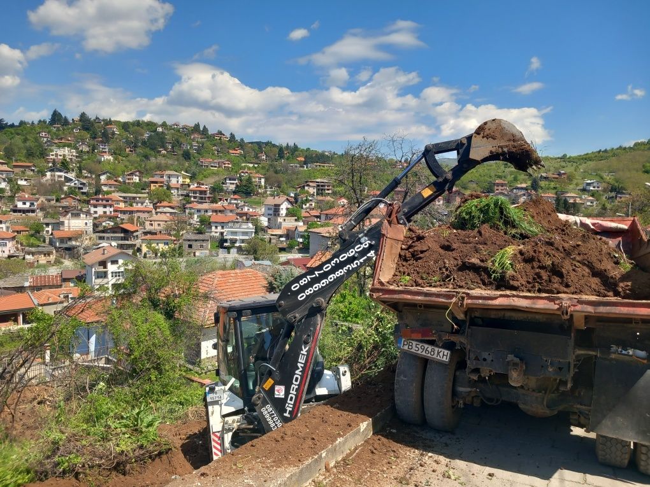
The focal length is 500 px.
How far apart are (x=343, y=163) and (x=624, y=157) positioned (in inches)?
2454

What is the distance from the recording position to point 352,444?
484 centimetres

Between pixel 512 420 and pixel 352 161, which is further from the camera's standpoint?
pixel 352 161

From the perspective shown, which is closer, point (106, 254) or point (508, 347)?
point (508, 347)

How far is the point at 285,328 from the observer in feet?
17.9

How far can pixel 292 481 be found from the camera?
392 centimetres

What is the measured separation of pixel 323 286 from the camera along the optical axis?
17.6ft

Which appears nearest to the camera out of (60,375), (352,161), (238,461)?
(238,461)

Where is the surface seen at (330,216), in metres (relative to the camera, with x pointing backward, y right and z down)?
(-17.23, 0.19, -0.95)

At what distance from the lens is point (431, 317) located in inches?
197

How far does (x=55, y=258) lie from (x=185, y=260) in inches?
2186

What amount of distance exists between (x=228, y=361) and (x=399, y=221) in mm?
2754

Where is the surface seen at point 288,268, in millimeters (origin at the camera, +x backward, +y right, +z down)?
(-28406, -2102, 1462)

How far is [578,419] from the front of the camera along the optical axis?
4.75 meters

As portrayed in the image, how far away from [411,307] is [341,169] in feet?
33.2

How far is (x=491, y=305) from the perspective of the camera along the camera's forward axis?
4.33 meters

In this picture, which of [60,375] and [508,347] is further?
[60,375]

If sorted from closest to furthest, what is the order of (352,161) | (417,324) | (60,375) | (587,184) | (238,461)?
(238,461), (417,324), (60,375), (352,161), (587,184)

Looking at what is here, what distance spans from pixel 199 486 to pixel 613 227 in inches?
214

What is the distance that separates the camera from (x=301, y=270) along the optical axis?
33.1 metres

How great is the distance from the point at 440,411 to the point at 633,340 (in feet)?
6.46

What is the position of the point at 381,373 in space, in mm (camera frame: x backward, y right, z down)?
(-7066, 805, 1855)

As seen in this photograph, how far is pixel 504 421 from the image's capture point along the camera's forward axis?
5770mm
